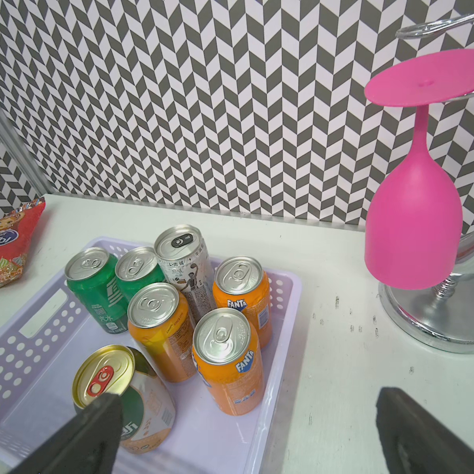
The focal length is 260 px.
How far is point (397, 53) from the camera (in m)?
0.35
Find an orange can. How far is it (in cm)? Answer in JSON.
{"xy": [227, 348], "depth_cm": 23.5}
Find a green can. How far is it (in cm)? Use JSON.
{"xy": [90, 269], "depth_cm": 32.8}
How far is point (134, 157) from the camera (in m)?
0.58
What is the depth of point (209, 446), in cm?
28.4
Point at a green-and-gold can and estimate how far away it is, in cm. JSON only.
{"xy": [116, 371], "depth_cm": 23.5}
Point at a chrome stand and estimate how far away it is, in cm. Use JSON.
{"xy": [459, 321], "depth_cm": 32.6}
